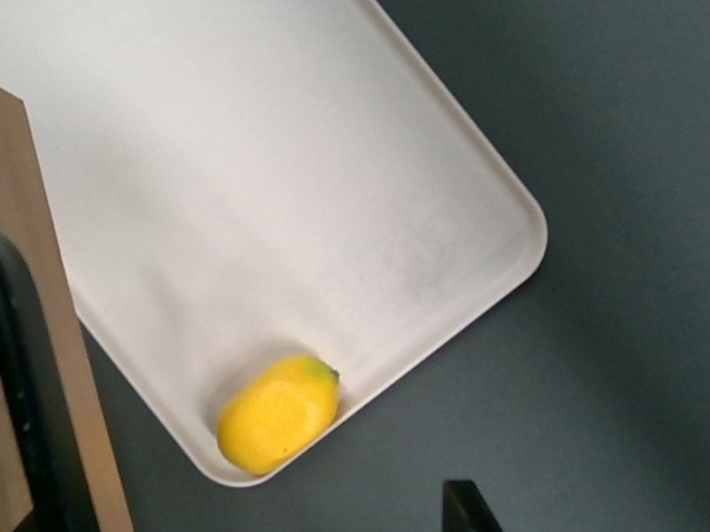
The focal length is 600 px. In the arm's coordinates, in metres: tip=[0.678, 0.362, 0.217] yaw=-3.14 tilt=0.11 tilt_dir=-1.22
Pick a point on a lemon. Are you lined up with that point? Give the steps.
Lemon: at (281, 414)
Where the gripper would land: (295, 369)
Gap right in the picture ≈ -0.009 m
Gap up in the picture ≈ -0.025 m
Picture right, in the arm's axes = (cos(yaw), sin(yaw)) = (cos(-3.14), sin(-3.14)) = (-1.000, -0.002)
Picture up, in the arm's axes = (-sin(yaw), cos(yaw)) = (0.002, -1.000)
Move = gap right × picture right + gap up × picture up = -0.009 × (-1.000, -0.002) + (-0.025) × (0.002, -1.000) = (0.009, 0.025) m
Goal = tip + move = (0.678, 0.362) + (0.009, 0.025) = (0.687, 0.387) m
Length of the move = √(0.009² + 0.025²) = 0.027 m
Lined up (within 0.02 m)? 0.027 ≥ 0.02, so no
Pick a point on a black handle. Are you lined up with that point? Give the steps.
Black handle: at (27, 379)
Where the gripper would land: (295, 369)
Gap right in the picture ≈ -0.038 m
Gap up in the picture ≈ 0.038 m
Picture right, in the arm's axes = (cos(yaw), sin(yaw)) = (cos(-3.14), sin(-3.14)) = (-1.000, -0.002)
Picture up, in the arm's axes = (-sin(yaw), cos(yaw)) = (0.002, -1.000)
Move = gap right × picture right + gap up × picture up = -0.038 × (-1.000, -0.002) + 0.038 × (0.002, -1.000) = (0.038, -0.038) m
Goal = tip + move = (0.678, 0.362) + (0.038, -0.038) = (0.716, 0.324) m
Length of the move = √(0.038² + (-0.038)²) = 0.054 m
Lined up (within 0.02 m)? 0.054 ≥ 0.02, so no
